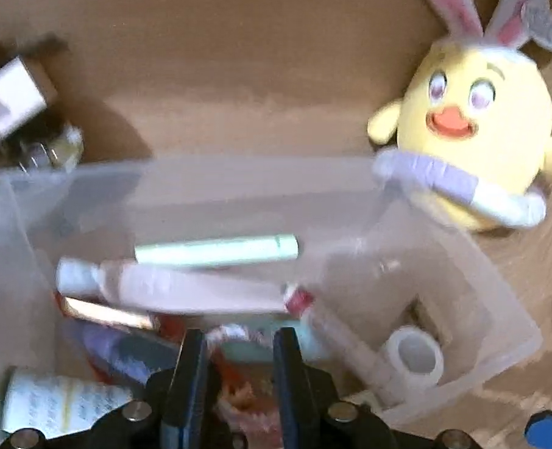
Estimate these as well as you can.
The estimated depth of the surface at (93,389) from the camera is 4.1 inches.
The depth of the surface at (258,33) is 11.2 inches.
Between the surface at (158,308) and the surface at (258,33), the distance is 9.1 inches.
Relative to the camera, the surface at (158,308) is deeper than the surface at (35,391) by 4.0 inches.
Measured from the camera, the surface at (215,288) is 8.3 inches away.
As the crow flies, the surface at (483,163) to the surface at (93,389) is 11.6 inches.
